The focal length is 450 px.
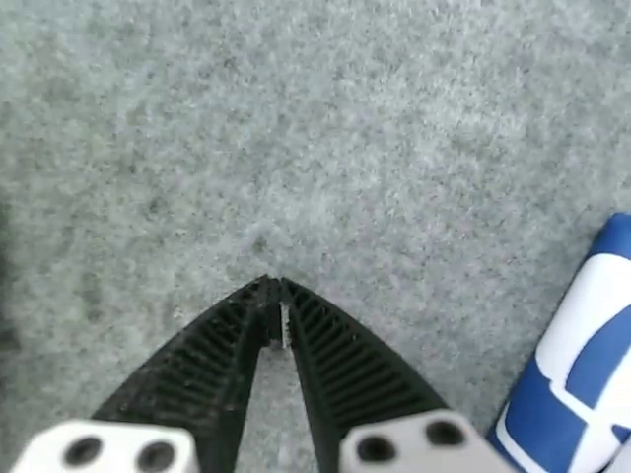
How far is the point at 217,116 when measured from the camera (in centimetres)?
12.0

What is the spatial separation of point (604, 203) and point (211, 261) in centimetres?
11.8

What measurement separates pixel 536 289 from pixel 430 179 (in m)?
0.05

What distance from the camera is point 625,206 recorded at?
13.6cm

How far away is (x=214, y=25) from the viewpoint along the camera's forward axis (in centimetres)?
11.8

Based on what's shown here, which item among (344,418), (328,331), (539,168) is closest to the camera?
(344,418)

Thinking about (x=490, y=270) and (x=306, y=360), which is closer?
(x=306, y=360)

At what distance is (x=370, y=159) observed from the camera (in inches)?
4.97

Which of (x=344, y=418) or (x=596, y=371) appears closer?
(x=344, y=418)

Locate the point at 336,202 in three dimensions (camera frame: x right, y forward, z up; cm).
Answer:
(0.7, 12.6, 0.8)

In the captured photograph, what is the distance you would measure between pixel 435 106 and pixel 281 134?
1.74 inches

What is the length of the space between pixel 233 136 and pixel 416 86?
0.173 feet

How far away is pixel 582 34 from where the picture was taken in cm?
12.9

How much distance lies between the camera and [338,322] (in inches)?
4.33

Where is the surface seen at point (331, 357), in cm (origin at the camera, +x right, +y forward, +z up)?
(0.5, 10.0, -2.8)

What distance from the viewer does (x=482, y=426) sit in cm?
13.8

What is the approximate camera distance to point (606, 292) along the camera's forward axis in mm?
118

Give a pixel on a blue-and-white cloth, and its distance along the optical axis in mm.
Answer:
[582, 395], 114 mm
